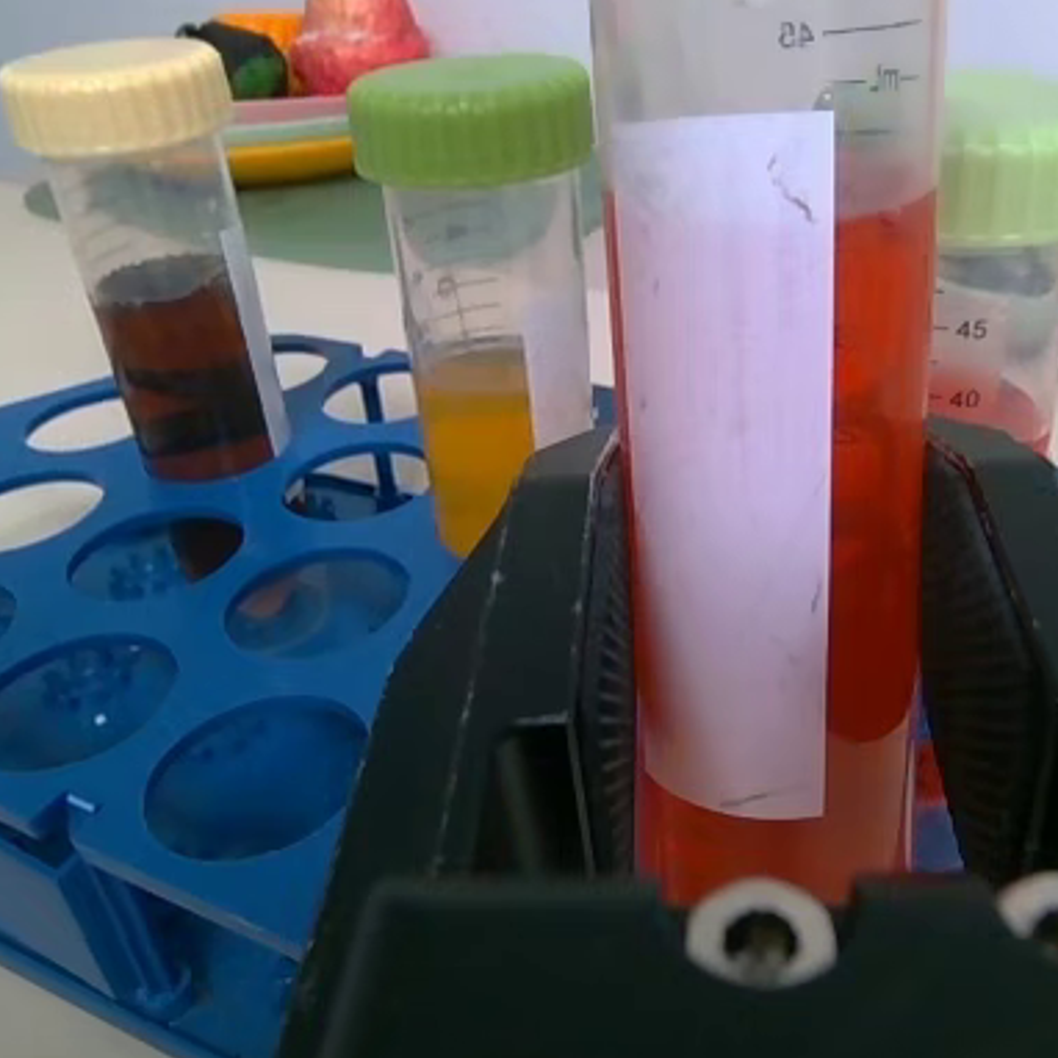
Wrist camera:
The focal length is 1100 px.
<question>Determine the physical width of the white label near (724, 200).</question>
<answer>I'd say 16 millimeters.</answer>
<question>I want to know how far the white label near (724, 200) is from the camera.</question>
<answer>Roughly 77 millimeters.</answer>
